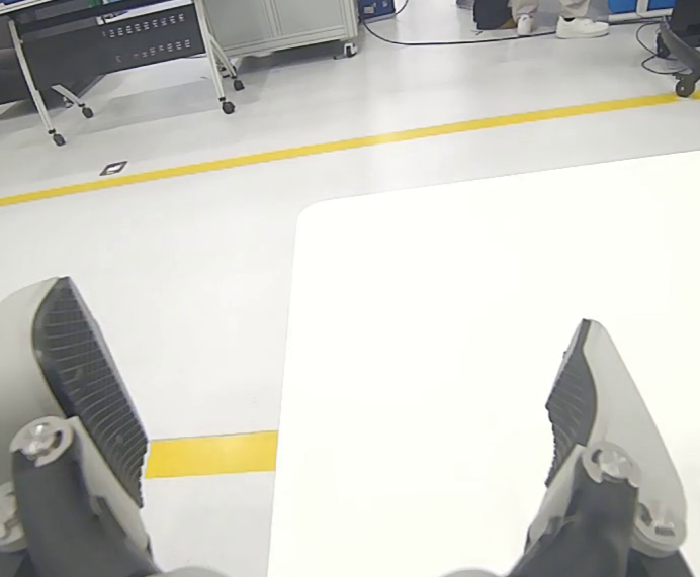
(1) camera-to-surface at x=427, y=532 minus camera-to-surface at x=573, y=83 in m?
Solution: -2.02
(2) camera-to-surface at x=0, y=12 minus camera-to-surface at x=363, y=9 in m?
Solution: -1.27
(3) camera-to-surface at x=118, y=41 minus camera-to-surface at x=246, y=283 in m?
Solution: 1.00
